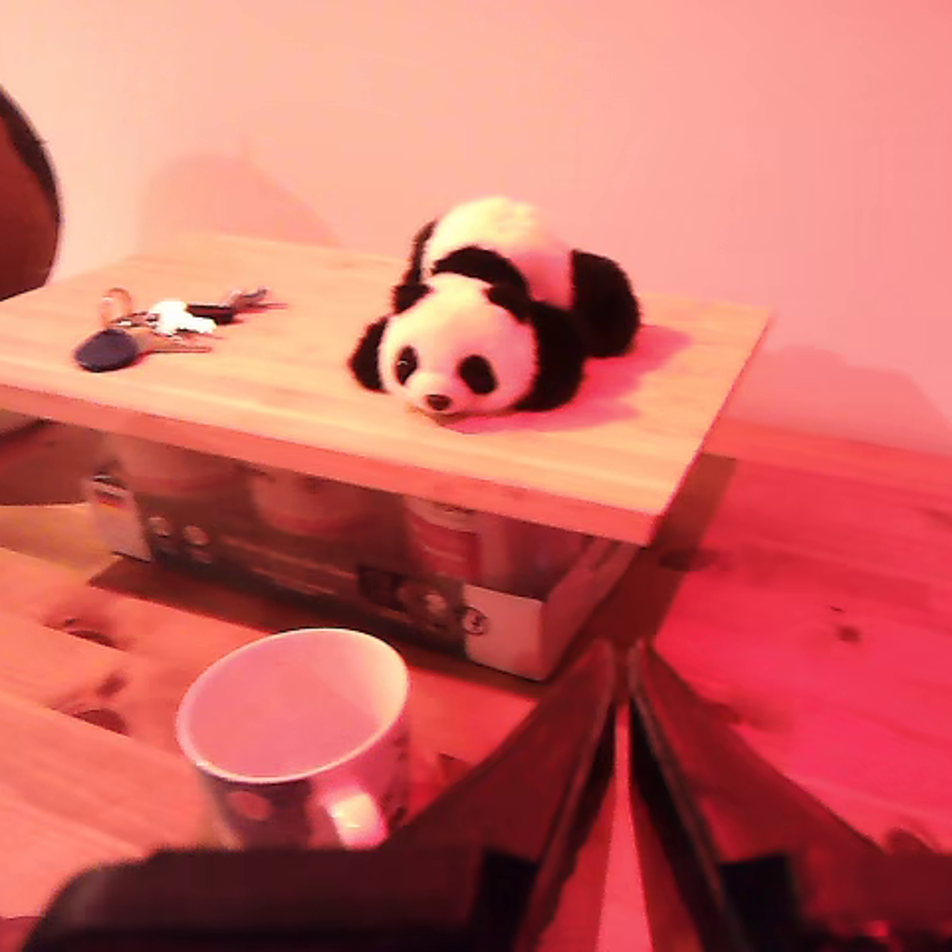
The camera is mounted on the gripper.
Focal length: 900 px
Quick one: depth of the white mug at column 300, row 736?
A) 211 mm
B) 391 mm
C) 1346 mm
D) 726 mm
B) 391 mm
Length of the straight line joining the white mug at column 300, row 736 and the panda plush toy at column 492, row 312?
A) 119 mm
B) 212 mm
B) 212 mm
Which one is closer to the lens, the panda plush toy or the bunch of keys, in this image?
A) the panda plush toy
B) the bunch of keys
A) the panda plush toy
